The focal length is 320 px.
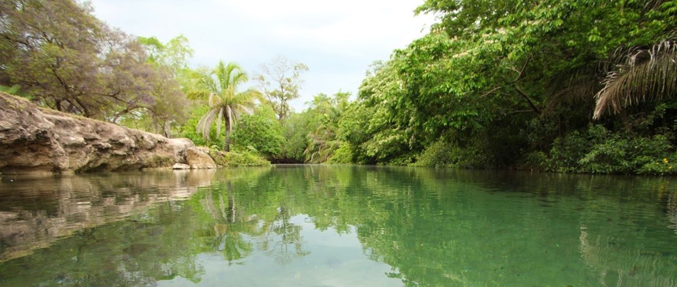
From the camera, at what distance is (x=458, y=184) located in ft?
22.3

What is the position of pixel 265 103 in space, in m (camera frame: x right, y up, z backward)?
(-5.47, 3.02, -24.23)

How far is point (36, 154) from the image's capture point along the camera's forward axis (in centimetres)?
898

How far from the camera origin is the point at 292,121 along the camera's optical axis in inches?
1566

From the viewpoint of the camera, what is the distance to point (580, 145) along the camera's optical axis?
9930mm

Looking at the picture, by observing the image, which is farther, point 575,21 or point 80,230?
point 575,21

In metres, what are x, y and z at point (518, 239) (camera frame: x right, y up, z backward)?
(1.36, -0.73, -2.43)

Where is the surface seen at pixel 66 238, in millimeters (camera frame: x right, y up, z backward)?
(-2080, -728, -2461)

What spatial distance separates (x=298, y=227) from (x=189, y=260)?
1.09 m

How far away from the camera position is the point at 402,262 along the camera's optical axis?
1.98m

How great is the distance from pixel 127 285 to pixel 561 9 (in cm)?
921

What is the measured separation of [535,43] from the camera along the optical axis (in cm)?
830

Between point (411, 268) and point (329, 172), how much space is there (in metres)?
11.1

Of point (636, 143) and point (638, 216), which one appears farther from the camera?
point (636, 143)

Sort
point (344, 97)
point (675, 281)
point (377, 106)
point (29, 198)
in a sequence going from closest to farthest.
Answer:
point (675, 281) → point (29, 198) → point (377, 106) → point (344, 97)

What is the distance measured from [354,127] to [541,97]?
1604cm

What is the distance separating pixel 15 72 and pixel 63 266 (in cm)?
1407

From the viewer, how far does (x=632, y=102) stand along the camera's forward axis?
880cm

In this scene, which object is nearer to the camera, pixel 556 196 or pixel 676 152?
pixel 556 196

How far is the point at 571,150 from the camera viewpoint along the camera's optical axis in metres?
10.3

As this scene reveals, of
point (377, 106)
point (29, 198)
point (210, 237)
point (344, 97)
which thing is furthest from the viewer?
point (344, 97)

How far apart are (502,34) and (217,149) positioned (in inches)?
732

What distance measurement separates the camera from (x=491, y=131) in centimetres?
1359
